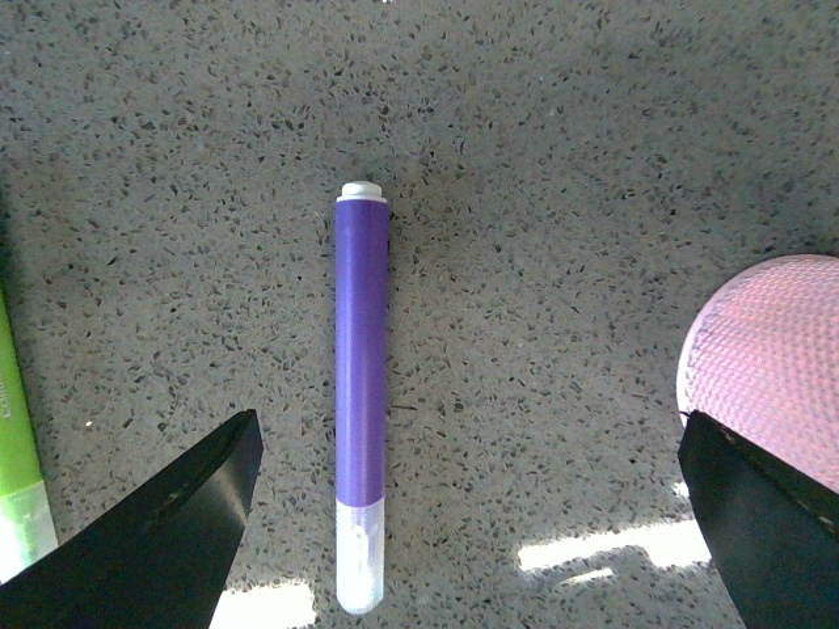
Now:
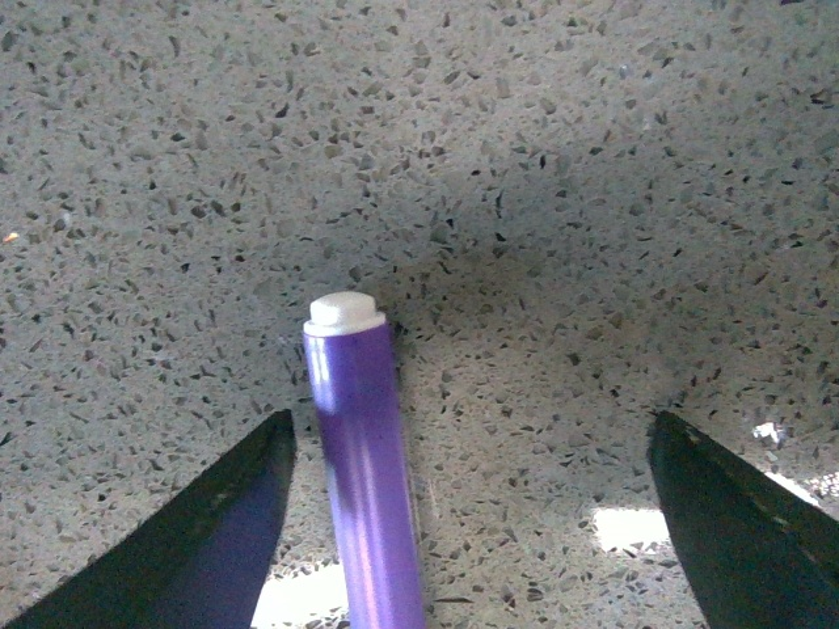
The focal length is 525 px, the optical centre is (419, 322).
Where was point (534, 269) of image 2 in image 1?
[479, 189]
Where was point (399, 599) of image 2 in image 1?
[370, 385]
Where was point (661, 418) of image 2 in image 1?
on the gripper
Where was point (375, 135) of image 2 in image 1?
[395, 94]
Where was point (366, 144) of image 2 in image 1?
[389, 99]
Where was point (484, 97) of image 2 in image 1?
[461, 83]
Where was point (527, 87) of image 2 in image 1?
[486, 81]
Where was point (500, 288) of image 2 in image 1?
[457, 197]
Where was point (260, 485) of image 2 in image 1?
on the gripper
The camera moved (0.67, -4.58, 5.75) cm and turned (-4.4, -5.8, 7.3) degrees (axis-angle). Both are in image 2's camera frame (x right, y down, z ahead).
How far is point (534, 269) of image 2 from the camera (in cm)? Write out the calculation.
Match in image 1: (479, 189)
Lens distortion: small
Without the rotation = (479, 189) rotated by (4.4, 5.8, -7.3) degrees = (515, 132)
Parallax in y = 132 - 269 = -137 px
Pixels from centre = 132 - 322 = -190 px
Depth = (focal length * move down - pixels from centre * move ahead) / parallax = (525 * (-4.58) - (-190) * 5.75) / (-137) = (-2404.5 - (-1092.5)) / (-137) = -1312 / (-137) = 9.6 cm
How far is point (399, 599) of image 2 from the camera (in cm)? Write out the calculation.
Match in image 1: (370, 385)
Lens distortion: small
Without the rotation = (370, 385) rotated by (4.4, 5.8, -7.3) degrees = (429, 347)
Parallax in y = 347 - 599 = -252 px
Pixels from centre = 347 - 322 = 25 px
Depth = (focal length * move down - pixels from centre * move ahead) / parallax = (525 * (-4.58) - 25 * 5.75) / (-252) = (-2404.5 - 143.75) / (-252) = -2548.25 / (-252) = 10.1 cm
